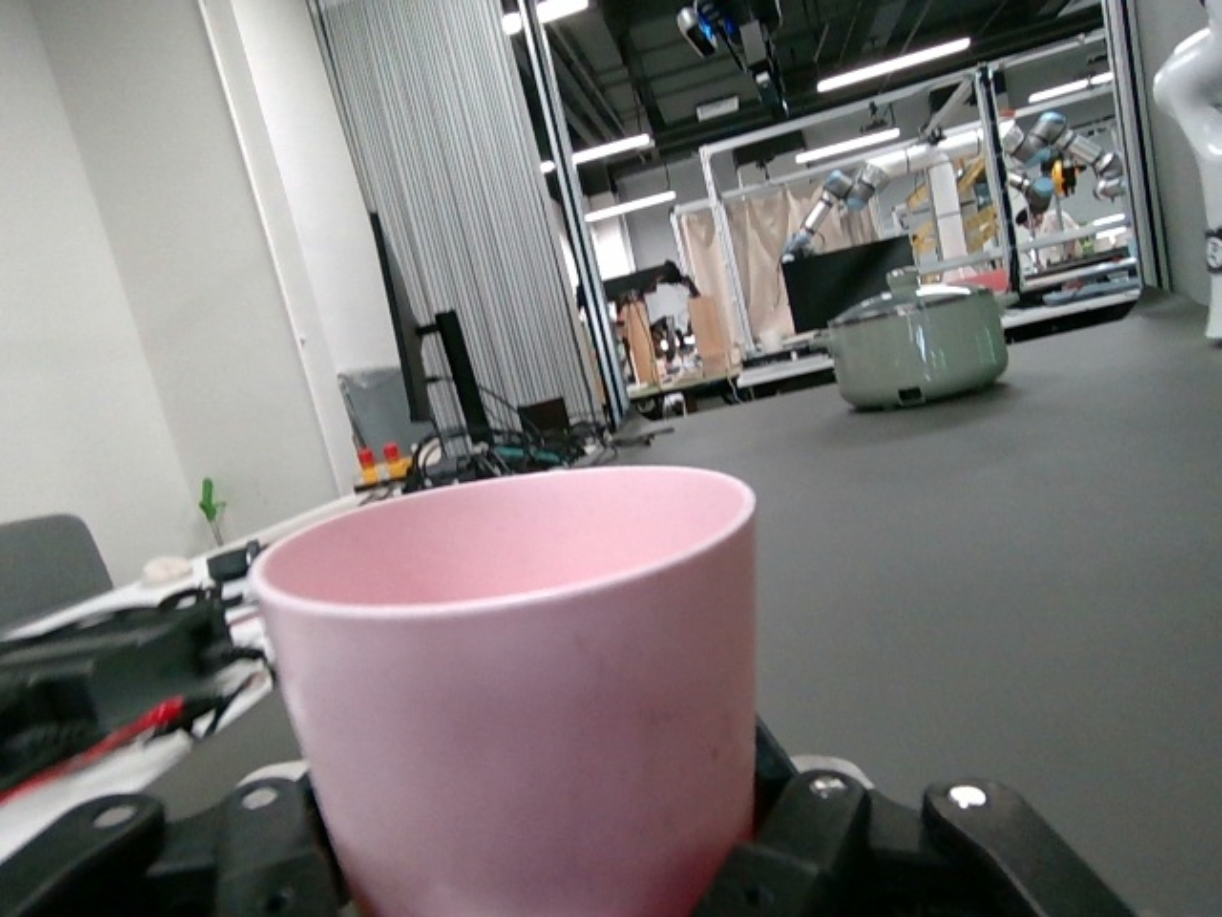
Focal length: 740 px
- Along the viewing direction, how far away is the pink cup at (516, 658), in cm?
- That's 7.8 cm.
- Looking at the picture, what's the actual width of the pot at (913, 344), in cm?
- My estimate is 24.3 cm.
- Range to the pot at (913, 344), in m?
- The pot at (913, 344) sits about 1.037 m away.
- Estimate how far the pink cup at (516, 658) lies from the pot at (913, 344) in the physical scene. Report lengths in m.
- 1.067 m
